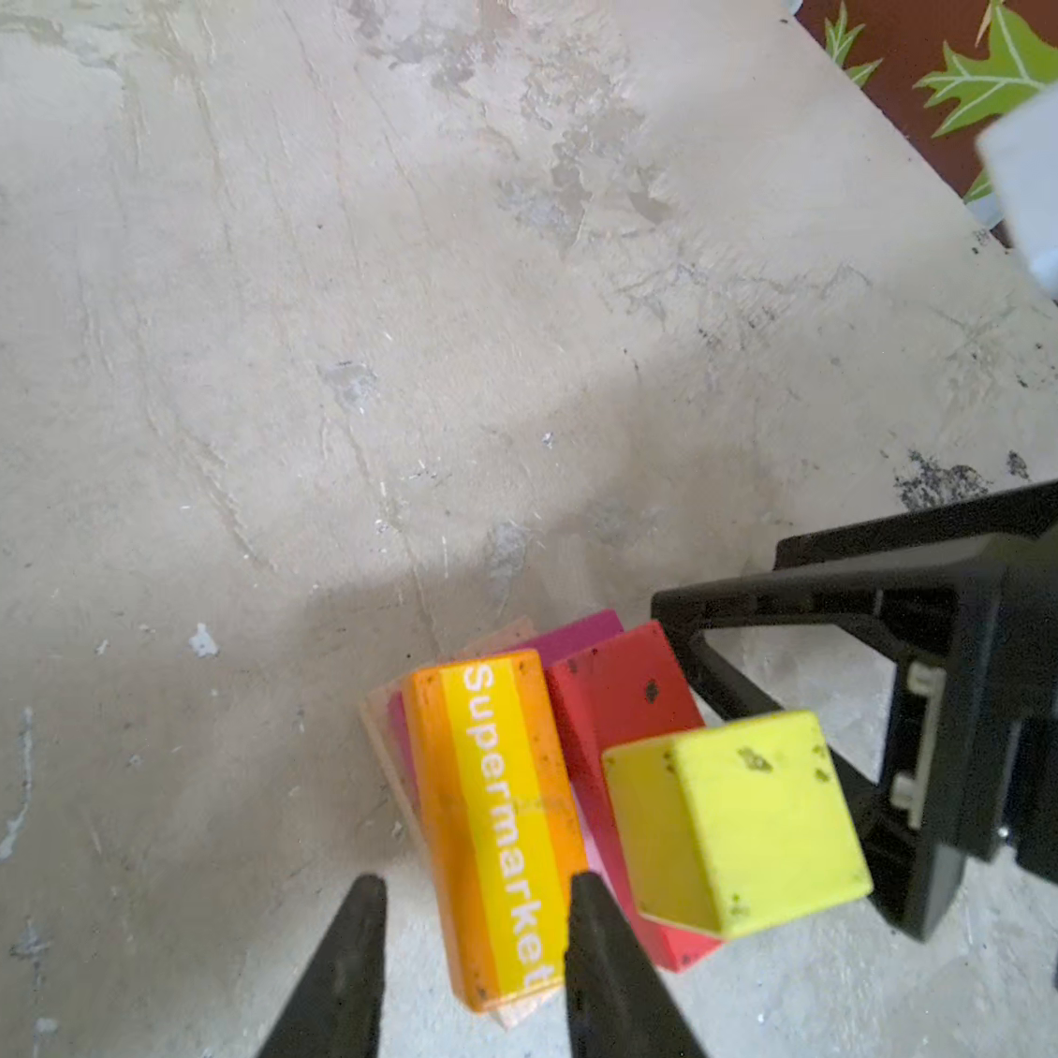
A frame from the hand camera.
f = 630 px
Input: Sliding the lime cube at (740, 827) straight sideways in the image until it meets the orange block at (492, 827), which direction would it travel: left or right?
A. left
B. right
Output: A
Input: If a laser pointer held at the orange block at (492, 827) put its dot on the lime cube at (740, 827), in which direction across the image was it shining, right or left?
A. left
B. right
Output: B
